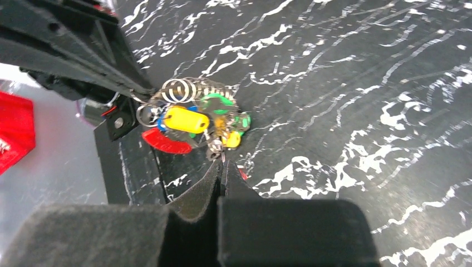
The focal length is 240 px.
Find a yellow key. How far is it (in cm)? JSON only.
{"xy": [182, 119], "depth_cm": 23.2}
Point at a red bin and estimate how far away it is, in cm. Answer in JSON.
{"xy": [16, 119], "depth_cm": 56.9}
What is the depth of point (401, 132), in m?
0.259
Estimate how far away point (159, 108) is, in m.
0.222
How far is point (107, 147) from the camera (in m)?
0.461
